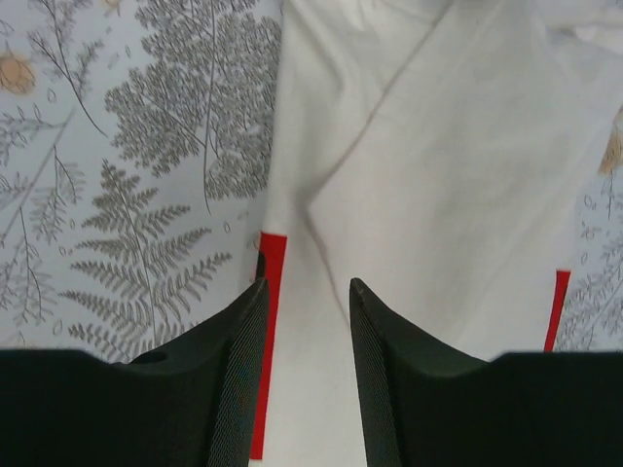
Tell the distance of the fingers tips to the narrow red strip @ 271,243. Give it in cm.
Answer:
Approx. 6.8 centimetres.
